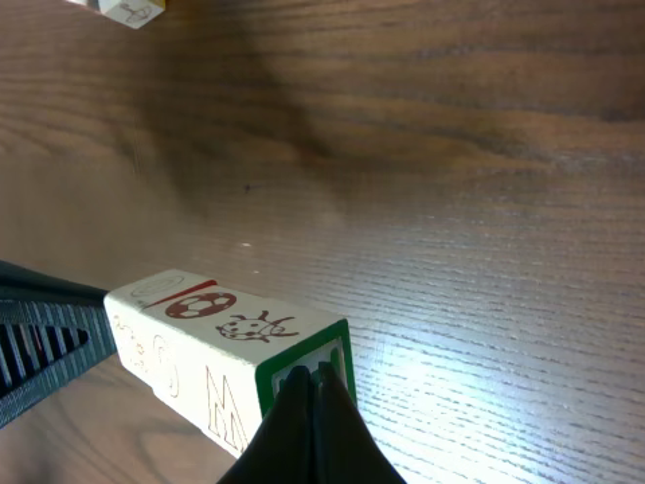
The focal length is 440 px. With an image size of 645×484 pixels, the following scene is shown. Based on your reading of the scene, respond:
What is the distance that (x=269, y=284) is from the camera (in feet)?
0.861

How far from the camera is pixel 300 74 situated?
24.1 centimetres

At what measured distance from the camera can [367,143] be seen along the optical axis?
0.743 feet

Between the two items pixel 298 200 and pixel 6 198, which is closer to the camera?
pixel 298 200

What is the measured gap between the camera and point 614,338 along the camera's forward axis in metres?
0.184

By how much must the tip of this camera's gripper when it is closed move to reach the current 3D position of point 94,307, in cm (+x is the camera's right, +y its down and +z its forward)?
(-7.7, -1.1, 5.8)

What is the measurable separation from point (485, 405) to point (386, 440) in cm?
5.8

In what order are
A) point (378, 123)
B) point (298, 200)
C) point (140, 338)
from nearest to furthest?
point (140, 338) < point (378, 123) < point (298, 200)

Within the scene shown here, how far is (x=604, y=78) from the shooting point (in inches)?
7.02

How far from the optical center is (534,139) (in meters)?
0.191

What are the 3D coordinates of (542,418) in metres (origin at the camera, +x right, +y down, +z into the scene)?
(0.098, 0.079, 0.199)

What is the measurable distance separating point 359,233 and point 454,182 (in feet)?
0.179

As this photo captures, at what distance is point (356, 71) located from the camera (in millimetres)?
226

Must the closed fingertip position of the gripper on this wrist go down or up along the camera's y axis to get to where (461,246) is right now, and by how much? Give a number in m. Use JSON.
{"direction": "up", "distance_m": 0.032}

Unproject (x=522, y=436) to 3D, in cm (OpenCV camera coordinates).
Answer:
(9.1, 8.9, 20.3)

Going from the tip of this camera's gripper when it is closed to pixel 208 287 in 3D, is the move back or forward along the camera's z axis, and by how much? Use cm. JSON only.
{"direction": "forward", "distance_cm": 5.6}

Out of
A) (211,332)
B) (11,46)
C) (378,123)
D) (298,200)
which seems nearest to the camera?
(211,332)

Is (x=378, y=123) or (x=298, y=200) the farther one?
(x=298, y=200)

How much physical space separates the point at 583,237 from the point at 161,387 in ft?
0.570

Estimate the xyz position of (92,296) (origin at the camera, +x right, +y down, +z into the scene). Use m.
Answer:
(-0.086, 0.020, 0.157)

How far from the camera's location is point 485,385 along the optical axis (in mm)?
209

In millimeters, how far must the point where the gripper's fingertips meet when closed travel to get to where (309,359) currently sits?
14

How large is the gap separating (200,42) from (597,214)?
240 mm

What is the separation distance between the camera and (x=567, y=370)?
19.3 cm

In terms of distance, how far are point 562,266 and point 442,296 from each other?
5.3 centimetres
